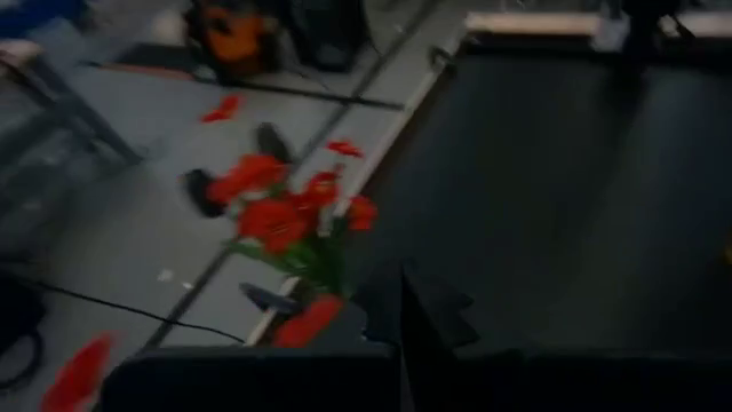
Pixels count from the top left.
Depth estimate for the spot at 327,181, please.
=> 0.4 meters.
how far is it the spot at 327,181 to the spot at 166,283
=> 1.8 meters.
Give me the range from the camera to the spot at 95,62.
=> 4.0 meters.
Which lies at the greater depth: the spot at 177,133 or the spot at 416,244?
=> The spot at 177,133.
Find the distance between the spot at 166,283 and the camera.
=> 1.9 meters.
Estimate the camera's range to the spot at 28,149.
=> 2.1 meters.
